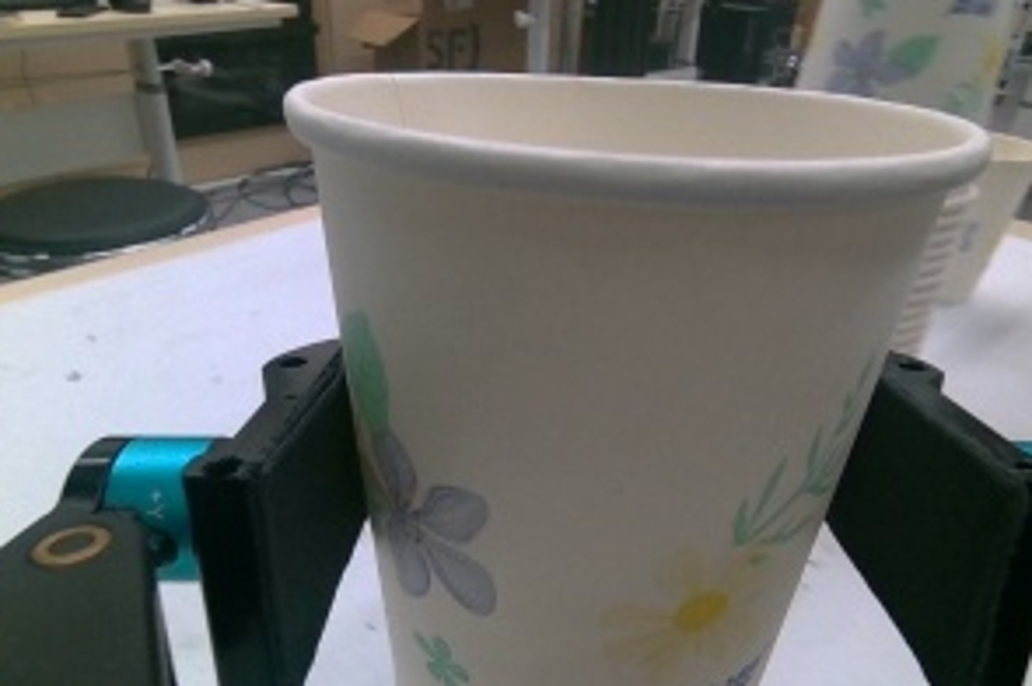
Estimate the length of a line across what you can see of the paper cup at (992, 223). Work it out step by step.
Physical size: about 8.5 cm
Endpoints: (966, 298), (1023, 140)
Apparent size = sqrt((1023 - 966)^2 + (298 - 140)^2) = 168 px
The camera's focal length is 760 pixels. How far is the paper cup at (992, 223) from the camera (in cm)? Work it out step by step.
Distance = focal length * physical size / apparent size = 760 * 8.5 / 168 = 38.5 cm
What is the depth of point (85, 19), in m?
1.27
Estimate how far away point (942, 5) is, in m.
0.22
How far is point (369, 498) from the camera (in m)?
0.09
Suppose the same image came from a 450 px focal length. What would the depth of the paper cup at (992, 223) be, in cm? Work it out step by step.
Distance = focal length * physical size / apparent size = 450 * 8.5 / 168 = 22.8 cm
